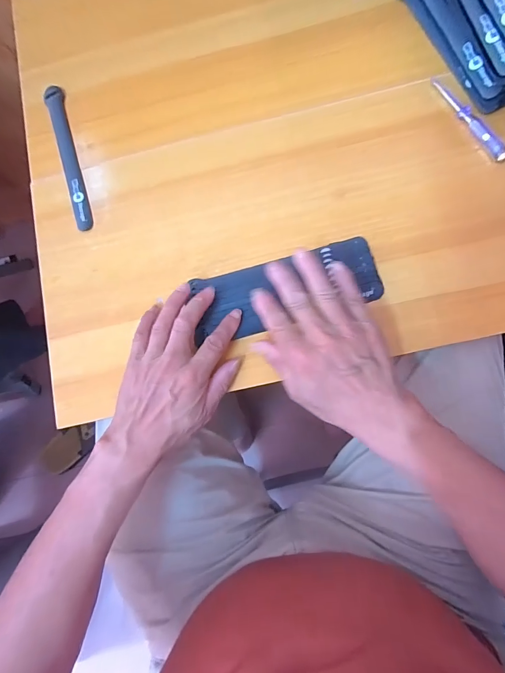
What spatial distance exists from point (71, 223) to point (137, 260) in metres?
0.090

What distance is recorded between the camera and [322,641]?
0.847 feet

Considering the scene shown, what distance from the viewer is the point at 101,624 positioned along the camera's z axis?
0.787 metres

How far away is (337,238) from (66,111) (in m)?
0.374

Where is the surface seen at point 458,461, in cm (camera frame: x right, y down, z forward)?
(16.9, 10.2, 28.5)

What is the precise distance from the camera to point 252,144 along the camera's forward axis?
0.399 metres

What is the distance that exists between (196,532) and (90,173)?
0.436 m

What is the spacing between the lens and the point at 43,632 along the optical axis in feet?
0.890

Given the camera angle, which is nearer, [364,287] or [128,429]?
[128,429]

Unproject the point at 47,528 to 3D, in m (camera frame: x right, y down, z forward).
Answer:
(-0.178, 0.167, 0.303)

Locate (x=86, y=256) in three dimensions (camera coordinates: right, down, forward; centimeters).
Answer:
(-19.2, -9.2, 40.4)

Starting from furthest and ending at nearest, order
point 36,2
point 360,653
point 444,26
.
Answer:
point 36,2 > point 444,26 > point 360,653

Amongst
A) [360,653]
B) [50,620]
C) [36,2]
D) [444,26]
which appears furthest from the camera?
[36,2]

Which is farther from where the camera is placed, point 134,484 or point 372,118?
point 372,118

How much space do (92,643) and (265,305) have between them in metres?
0.907

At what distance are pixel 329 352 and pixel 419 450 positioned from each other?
107 mm

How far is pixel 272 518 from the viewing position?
0.445 m

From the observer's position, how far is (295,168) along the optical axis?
0.392m

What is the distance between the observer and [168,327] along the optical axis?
1.109 ft

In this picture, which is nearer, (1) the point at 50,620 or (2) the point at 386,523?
(1) the point at 50,620

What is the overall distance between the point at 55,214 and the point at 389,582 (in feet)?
1.658

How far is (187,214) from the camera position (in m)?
0.405

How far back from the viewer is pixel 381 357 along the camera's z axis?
0.292 metres
